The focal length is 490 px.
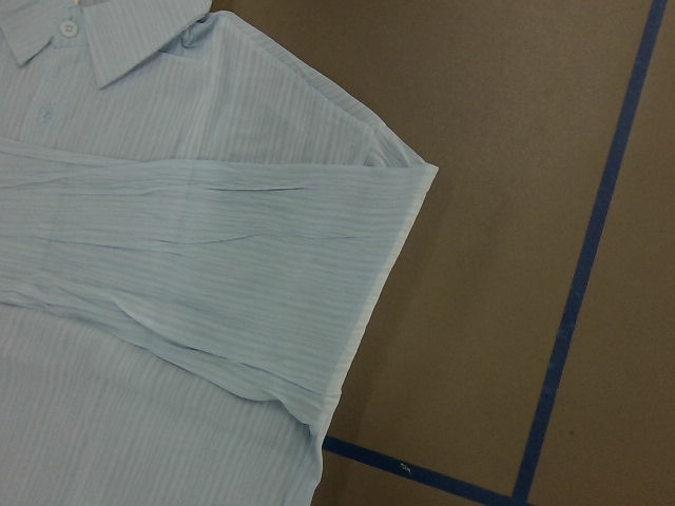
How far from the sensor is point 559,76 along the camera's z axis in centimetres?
34.8

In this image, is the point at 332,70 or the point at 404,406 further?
the point at 332,70

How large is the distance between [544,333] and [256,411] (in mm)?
201

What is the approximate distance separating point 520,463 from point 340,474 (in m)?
0.119

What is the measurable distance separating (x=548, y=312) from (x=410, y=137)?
154 mm

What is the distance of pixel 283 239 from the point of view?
0.343 meters

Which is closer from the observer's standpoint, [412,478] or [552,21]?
[412,478]

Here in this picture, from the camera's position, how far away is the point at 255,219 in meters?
0.346

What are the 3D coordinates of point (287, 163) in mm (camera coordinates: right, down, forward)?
(-37, -63, 350)

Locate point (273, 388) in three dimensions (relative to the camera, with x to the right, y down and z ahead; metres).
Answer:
(-0.043, 0.091, 0.324)

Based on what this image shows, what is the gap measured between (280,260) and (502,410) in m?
0.181

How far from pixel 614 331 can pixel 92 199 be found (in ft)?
1.232

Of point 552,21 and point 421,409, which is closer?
point 421,409

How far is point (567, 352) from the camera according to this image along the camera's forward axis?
0.327 m

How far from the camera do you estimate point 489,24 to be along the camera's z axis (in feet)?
1.164

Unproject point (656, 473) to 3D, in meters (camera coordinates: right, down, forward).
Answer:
(0.207, 0.145, 0.315)

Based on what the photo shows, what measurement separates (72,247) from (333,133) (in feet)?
0.671

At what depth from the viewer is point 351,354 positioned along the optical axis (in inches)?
12.71

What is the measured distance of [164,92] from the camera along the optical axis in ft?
1.183

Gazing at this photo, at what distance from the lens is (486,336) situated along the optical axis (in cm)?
33.0

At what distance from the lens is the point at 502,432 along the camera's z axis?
12.72 inches
